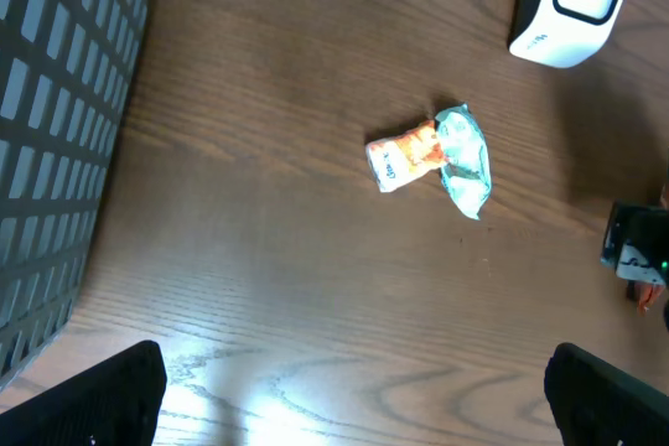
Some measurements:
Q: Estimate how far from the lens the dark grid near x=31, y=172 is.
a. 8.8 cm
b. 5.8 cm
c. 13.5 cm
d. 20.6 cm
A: d. 20.6 cm
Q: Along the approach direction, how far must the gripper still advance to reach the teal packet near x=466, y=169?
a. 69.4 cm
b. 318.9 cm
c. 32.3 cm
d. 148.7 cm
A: c. 32.3 cm
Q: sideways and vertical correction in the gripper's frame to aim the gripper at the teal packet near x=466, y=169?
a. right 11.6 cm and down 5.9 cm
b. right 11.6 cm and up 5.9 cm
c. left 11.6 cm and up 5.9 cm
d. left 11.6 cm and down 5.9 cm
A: a. right 11.6 cm and down 5.9 cm
